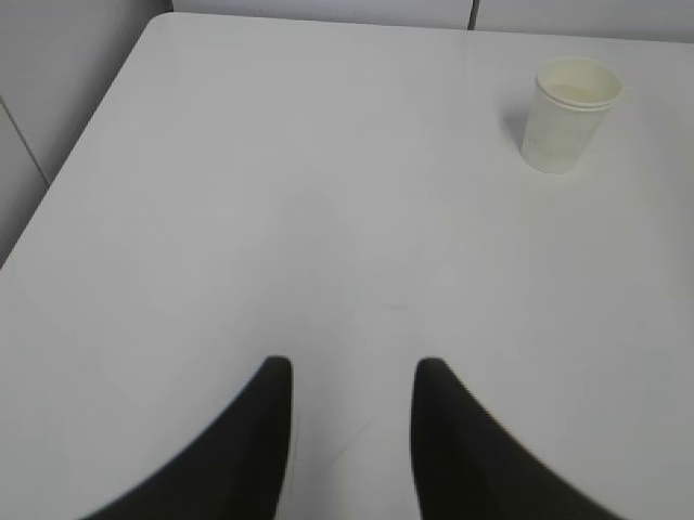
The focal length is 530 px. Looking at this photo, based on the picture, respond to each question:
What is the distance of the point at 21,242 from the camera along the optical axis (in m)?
0.454

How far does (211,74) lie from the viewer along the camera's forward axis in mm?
610

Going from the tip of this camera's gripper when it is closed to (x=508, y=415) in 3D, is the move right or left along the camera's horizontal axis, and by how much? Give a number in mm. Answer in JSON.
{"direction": "right", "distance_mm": 104}

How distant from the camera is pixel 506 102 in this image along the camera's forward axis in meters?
0.573

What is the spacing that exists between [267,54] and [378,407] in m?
0.449

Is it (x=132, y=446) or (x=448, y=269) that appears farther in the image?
(x=448, y=269)

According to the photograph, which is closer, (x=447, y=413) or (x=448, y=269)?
(x=447, y=413)

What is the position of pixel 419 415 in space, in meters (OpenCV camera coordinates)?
(0.015, 0.035, 0.109)

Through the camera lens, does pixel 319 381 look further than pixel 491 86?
No

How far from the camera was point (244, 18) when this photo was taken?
2.263 feet

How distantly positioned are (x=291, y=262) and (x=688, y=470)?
30.4cm

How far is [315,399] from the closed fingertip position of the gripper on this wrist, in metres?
0.255

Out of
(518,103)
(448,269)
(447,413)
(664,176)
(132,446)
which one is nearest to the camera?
(447,413)

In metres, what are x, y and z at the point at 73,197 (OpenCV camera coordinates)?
(-0.248, -0.040, 0.486)

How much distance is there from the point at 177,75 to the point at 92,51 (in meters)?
0.104

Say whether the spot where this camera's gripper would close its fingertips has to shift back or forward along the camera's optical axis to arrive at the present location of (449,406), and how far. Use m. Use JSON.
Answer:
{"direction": "back", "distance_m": 0.025}

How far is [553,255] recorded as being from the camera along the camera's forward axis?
1.444 ft

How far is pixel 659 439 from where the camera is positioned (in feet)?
1.127

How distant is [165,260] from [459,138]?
30.4 cm

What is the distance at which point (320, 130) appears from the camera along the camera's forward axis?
0.546 m

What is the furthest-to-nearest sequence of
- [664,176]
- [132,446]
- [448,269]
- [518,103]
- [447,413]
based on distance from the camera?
[518,103], [664,176], [448,269], [132,446], [447,413]

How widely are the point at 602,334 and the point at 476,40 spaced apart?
40.7 centimetres

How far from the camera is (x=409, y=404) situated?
0.360m

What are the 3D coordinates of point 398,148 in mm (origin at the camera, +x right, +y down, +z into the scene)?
(51, -92, 527)

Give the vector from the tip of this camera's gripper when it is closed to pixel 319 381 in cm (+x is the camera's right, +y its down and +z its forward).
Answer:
(-2.2, 6.5, 25.1)

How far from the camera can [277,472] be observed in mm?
102

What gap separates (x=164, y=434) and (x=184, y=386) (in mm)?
34
